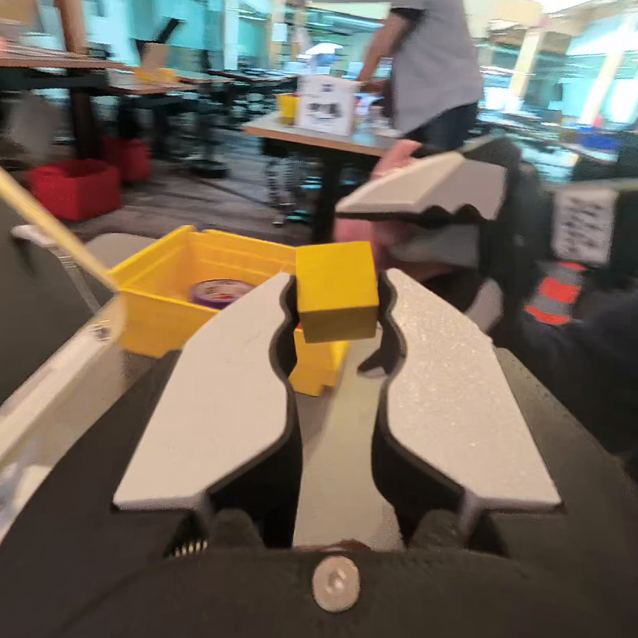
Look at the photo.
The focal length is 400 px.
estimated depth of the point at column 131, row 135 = 3.5 meters
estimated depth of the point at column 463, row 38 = 1.6 meters
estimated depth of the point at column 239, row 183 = 3.7 meters
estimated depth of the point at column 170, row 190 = 3.3 meters
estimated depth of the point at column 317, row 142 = 1.7 meters
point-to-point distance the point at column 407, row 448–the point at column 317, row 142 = 1.8 meters
